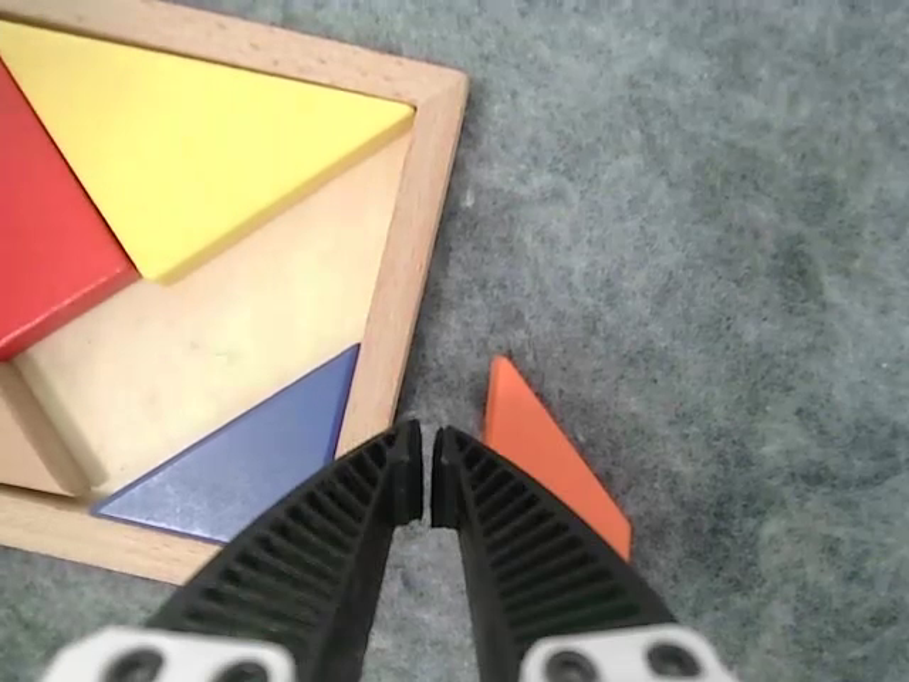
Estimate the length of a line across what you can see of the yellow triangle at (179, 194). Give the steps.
Physical span ~ 4.8 cm
Opposite edges: (162, 279), (207, 63)
Span in the image = sqrt((207 - 162)**2 + (279 - 63)**2) = 221 px
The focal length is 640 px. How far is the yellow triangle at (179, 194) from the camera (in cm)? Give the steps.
Depth = focal length * physical span / span in the image = 640 * 4.8 / 221 = 13.9 cm
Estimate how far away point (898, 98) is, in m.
0.154
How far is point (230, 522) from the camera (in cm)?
14.0
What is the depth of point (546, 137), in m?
0.153
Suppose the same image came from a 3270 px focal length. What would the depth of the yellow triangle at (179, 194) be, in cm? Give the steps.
Depth = focal length * physical span / span in the image = 3270 * 4.8 / 221 = 71.0 cm
